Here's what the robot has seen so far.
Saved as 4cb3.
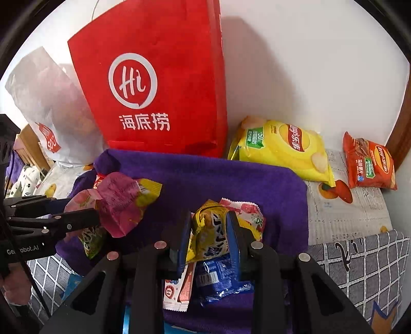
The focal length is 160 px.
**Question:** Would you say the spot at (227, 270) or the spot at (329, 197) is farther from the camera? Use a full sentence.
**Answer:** Of the spot at (227, 270) and the spot at (329, 197), the one with the larger depth is the spot at (329, 197).

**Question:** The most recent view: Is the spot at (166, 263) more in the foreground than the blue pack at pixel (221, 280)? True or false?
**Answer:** True

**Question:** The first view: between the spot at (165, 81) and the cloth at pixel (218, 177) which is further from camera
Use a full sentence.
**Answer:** Seen from the camera, of the spot at (165, 81) and the cloth at pixel (218, 177) the further one is the cloth at pixel (218, 177).

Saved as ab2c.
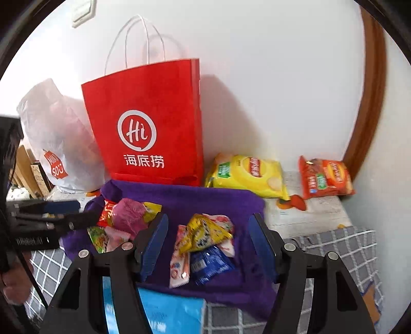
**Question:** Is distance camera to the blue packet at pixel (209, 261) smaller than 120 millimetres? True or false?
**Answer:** False

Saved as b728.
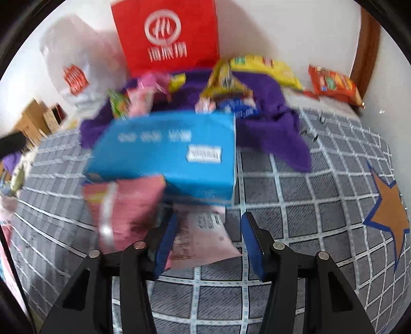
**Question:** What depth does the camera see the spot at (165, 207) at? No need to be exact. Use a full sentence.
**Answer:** From where the picture was taken, the spot at (165, 207) is about 159 millimetres away.

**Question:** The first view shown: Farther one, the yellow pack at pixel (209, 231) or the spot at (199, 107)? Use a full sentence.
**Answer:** Between the yellow pack at pixel (209, 231) and the spot at (199, 107), the more distant from the lens is the spot at (199, 107).

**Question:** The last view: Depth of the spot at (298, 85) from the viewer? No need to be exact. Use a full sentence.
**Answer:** The spot at (298, 85) sits 293 millimetres from the camera.

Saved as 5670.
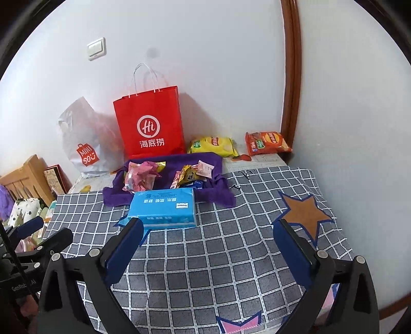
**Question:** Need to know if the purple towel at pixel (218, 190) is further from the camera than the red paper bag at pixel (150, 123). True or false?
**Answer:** False

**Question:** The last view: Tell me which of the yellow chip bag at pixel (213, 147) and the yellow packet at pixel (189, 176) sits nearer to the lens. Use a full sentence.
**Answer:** Of the yellow packet at pixel (189, 176) and the yellow chip bag at pixel (213, 147), the one nearer the lens is the yellow packet.

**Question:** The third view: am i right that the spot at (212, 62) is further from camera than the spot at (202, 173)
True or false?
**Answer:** True

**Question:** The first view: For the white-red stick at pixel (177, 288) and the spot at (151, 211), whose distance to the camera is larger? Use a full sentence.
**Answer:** Of the white-red stick at pixel (177, 288) and the spot at (151, 211), the one with the larger depth is the spot at (151, 211).

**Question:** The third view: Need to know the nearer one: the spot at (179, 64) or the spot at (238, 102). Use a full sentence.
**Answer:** Between the spot at (179, 64) and the spot at (238, 102), the lens is nearest to the spot at (238, 102).

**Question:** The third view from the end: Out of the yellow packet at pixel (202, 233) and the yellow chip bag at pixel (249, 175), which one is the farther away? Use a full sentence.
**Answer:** From the camera's viewpoint, the farther of the yellow packet at pixel (202, 233) and the yellow chip bag at pixel (249, 175) is the yellow chip bag.

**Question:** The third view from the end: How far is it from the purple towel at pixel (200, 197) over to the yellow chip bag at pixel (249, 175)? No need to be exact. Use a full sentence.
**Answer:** Between the purple towel at pixel (200, 197) and the yellow chip bag at pixel (249, 175), the distance is 117 millimetres.

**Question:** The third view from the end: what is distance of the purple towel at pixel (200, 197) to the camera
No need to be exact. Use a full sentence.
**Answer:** Looking through the camera, the purple towel at pixel (200, 197) is about 319 millimetres away.

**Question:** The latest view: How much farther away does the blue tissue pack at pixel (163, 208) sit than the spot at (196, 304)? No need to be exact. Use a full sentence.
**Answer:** Taking the spot at (196, 304) as the reference, the blue tissue pack at pixel (163, 208) is farther away by 122 millimetres.

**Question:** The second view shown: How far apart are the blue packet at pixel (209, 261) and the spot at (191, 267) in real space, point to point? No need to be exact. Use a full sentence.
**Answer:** Measured in 3D, the distance from the blue packet at pixel (209, 261) to the spot at (191, 267) is 30 millimetres.

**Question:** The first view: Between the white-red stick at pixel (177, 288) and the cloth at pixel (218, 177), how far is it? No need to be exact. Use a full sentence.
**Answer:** The distance from the cloth at pixel (218, 177) to the white-red stick at pixel (177, 288) is 155 millimetres.

